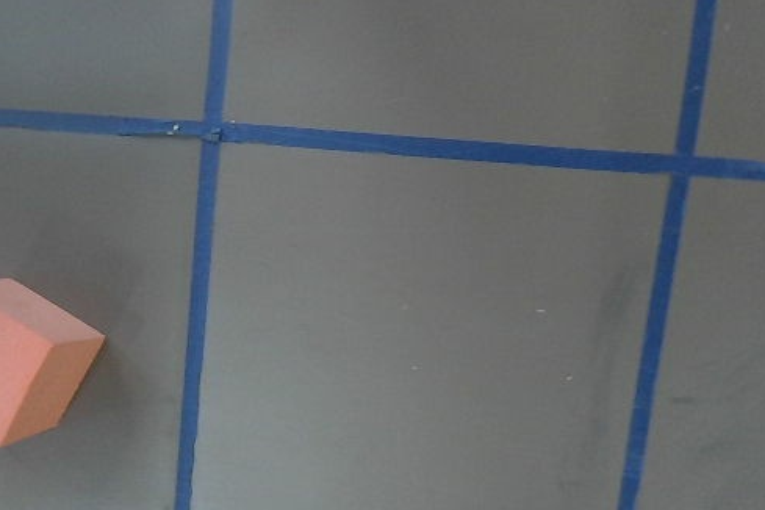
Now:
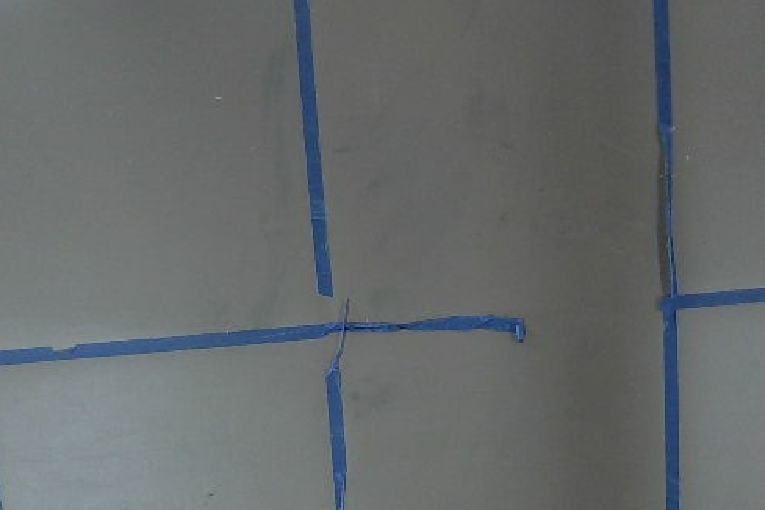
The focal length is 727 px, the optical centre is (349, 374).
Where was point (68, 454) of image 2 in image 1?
out of view
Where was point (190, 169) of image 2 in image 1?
[484, 391]
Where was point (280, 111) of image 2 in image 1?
[613, 343]
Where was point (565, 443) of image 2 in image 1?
out of view
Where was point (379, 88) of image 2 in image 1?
[746, 336]
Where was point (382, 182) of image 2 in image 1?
[722, 449]
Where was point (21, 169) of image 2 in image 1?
[281, 354]
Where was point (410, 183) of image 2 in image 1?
[758, 457]
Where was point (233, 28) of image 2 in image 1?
[578, 234]
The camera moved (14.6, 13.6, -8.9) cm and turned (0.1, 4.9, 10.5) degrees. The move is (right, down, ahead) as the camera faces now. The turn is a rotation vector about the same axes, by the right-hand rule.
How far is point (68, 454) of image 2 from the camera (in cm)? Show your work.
In image 1: out of view, so can't triangulate
Depth ≈ 50.9 cm
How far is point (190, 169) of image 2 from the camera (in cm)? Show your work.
In image 1: (484, 391)
Lens distortion: small
With the camera's turn undone = (484, 391) rotated by (-0.1, -4.9, -10.5) degrees = (422, 373)
Shift in x = 422 - 190 = 232 px
Pixels from centre = 422 - 349 = 73 px
Depth = (focal length · move right - pixels from centre · move ahead) / shift = (727 · 14.6 - 73 · (-8.9)) / 232 = (10614.2 - (-649.7)) / 232 = 11263.9 / 232 = 48.6 cm
